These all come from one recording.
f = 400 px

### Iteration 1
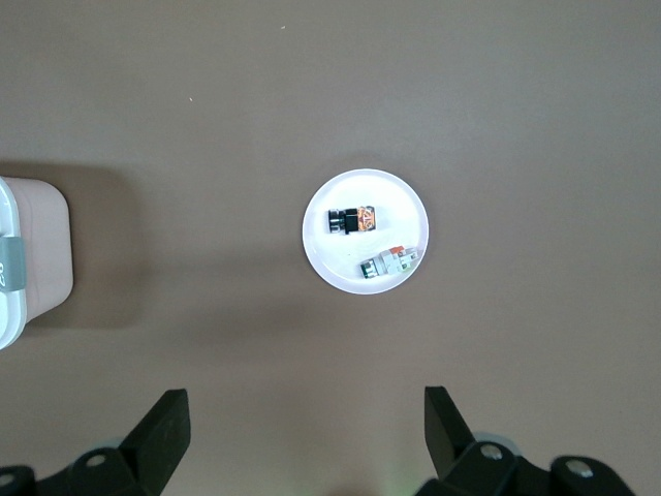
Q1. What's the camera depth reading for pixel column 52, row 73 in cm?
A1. It's 58.0 cm away.

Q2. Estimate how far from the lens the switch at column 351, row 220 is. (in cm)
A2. Roughly 57.3 cm from the viewpoint.


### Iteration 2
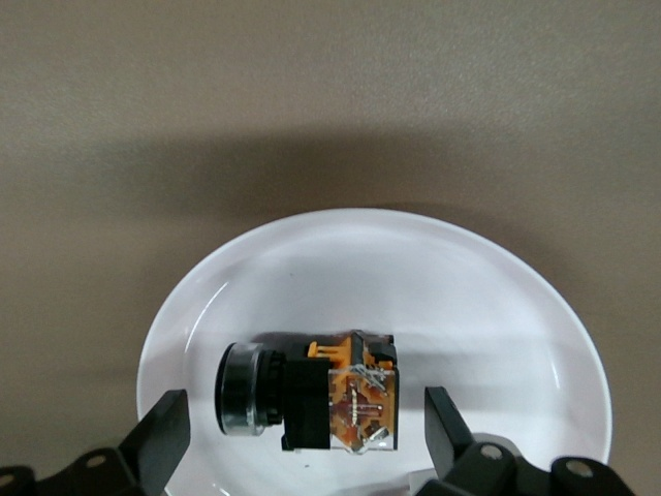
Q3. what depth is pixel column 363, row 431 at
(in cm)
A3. 14.3 cm, roughly.

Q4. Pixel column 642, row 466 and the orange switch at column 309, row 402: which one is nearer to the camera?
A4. Should be the orange switch at column 309, row 402.

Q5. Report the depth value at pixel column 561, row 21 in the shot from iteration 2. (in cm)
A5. Maybe 12.8 cm.

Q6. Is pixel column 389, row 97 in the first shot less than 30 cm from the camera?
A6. no

